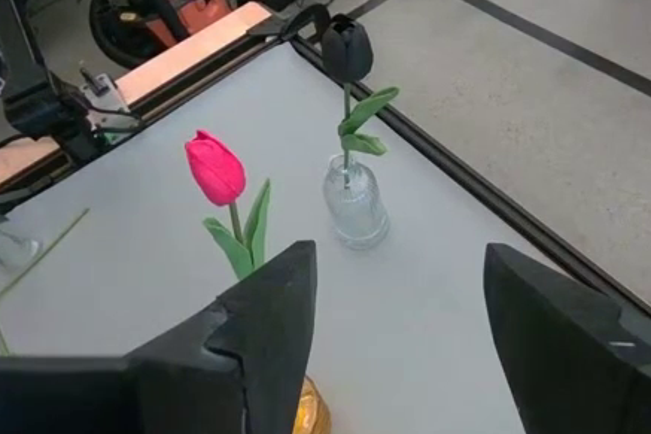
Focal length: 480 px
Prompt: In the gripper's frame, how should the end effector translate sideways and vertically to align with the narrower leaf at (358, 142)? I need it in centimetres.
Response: Left by 1.1 centimetres, down by 5.9 centimetres.

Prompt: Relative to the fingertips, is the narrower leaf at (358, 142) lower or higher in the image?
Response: Higher.

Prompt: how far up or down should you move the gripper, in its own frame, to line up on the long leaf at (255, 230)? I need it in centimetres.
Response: Down by 8.6 centimetres.

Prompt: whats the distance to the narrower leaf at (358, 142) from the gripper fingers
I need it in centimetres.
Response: 29.6 centimetres.

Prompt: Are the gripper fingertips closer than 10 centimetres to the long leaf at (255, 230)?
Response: No.

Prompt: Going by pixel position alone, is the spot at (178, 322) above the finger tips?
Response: No.

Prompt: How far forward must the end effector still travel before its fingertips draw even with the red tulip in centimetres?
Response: 16.7 centimetres.

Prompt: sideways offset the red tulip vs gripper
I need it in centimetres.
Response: Left by 9.4 centimetres.

